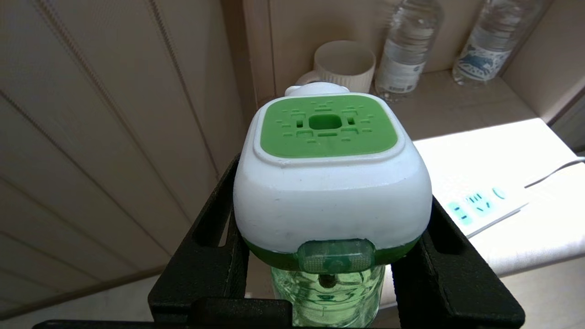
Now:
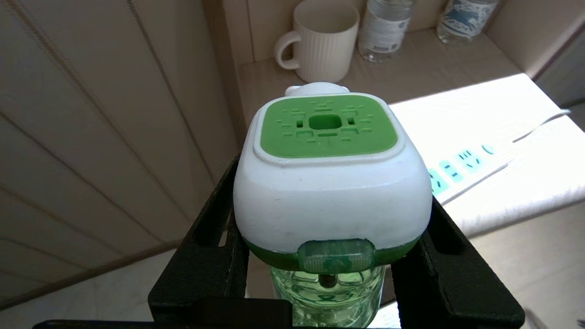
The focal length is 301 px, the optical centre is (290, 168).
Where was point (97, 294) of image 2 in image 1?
[108, 307]
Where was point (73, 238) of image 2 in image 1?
[92, 250]
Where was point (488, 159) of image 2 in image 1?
[499, 204]
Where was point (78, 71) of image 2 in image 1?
[116, 99]
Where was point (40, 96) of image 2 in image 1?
[80, 119]
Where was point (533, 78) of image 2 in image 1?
[548, 124]
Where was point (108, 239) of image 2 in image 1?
[124, 253]
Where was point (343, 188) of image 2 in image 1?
moved
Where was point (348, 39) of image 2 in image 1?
[365, 78]
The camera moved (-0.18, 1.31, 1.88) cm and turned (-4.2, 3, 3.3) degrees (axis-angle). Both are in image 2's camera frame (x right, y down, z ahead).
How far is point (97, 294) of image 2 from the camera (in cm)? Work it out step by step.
Same point in image 1: (108, 307)
Lens distortion: small
Corrected for the turn = (108, 307) rotated by (4.2, -3, -3.3) degrees = (100, 296)
Parallax in x = 100 − 97 = 3 px, too small to triangulate
Depth ≈ 97.1 cm
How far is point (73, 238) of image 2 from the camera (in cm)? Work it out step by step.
Same point in image 1: (92, 250)
Lens distortion: small
Corrected for the turn = (92, 250) rotated by (4.2, -3, -3.3) degrees = (77, 241)
Parallax in x = 77 − 73 = 4 px, too small to triangulate
Depth ≈ 74.9 cm
